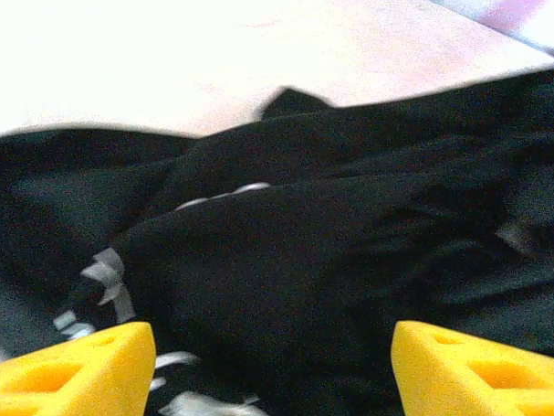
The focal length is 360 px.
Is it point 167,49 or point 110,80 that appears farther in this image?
point 167,49

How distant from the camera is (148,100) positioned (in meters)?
0.232

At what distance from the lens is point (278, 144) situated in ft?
0.711

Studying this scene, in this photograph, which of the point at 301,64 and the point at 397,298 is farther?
the point at 301,64

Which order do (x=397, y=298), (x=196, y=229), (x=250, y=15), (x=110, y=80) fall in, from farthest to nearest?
(x=250, y=15)
(x=110, y=80)
(x=397, y=298)
(x=196, y=229)

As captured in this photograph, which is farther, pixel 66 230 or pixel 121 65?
pixel 121 65

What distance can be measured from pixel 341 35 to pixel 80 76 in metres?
0.248

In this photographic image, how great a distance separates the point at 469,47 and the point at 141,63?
0.441m

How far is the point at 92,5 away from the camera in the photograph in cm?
23.7

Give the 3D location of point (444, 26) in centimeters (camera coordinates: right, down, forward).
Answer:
(21.8, -23.8, 46.7)

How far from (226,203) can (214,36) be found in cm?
17.3

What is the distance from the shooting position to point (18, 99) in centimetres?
19.5

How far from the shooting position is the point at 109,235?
0.559 ft

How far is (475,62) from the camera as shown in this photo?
471mm

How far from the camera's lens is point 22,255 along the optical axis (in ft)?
0.529

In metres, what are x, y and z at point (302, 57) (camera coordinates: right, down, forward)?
(0.023, -0.134, 0.317)

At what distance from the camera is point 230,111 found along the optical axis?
25.9 cm

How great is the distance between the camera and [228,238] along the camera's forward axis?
0.167m

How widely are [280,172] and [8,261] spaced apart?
0.143 m

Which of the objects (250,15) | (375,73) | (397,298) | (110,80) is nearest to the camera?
(397,298)

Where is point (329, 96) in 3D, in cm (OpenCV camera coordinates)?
(4.6, -9.8, 31.5)

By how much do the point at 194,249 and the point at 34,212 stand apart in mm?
79

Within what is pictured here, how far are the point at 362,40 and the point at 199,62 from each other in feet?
0.631
